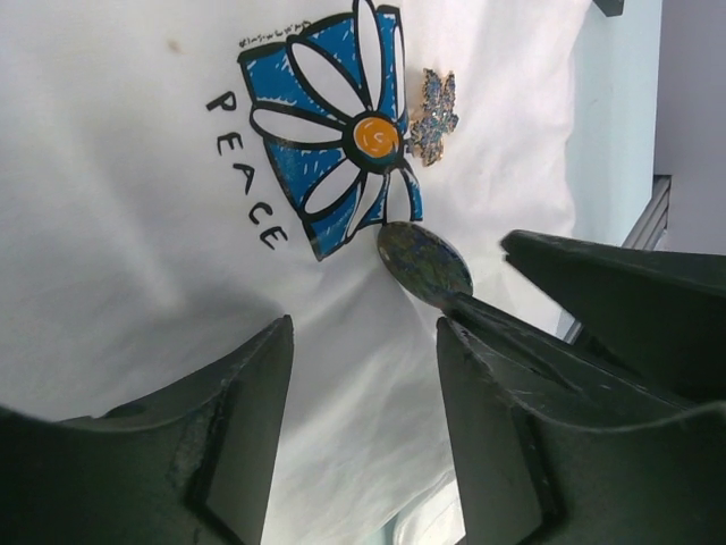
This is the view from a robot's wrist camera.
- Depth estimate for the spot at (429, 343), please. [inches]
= 7.5
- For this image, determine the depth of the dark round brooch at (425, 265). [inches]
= 6.5
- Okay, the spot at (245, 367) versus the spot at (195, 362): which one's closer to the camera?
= spot at (245, 367)
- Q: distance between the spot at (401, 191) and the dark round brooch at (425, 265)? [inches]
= 1.1
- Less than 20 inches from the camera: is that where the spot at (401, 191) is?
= yes
